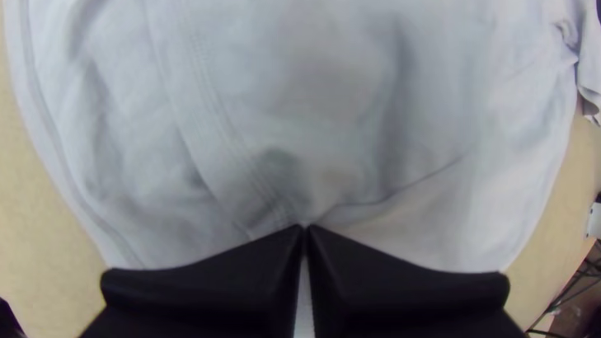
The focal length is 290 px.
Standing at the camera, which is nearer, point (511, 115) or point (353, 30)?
point (353, 30)

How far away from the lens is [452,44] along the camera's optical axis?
122mm

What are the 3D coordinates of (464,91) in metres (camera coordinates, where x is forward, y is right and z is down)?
(0.128, 0.087, -0.040)

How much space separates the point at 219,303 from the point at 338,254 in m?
0.038

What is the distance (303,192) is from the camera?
117 mm

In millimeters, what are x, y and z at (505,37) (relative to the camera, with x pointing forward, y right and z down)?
(126, 125, -79)

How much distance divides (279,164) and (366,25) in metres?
0.072

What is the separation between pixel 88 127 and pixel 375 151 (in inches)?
4.89

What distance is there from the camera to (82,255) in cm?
9.8

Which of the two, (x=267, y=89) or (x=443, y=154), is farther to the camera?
(x=443, y=154)

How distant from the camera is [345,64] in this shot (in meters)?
0.113

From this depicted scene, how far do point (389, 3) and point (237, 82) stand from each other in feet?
0.262

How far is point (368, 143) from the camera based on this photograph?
0.400ft

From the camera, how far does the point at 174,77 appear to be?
0.324ft

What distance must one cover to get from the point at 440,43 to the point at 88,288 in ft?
0.694

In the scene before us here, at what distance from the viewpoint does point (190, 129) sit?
103 millimetres

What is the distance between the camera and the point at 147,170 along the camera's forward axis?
101 mm

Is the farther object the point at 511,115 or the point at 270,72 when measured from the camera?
the point at 511,115

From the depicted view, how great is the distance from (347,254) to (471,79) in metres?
0.121

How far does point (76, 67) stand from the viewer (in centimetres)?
8.6

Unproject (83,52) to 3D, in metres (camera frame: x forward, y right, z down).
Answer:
(0.086, -0.092, -0.048)
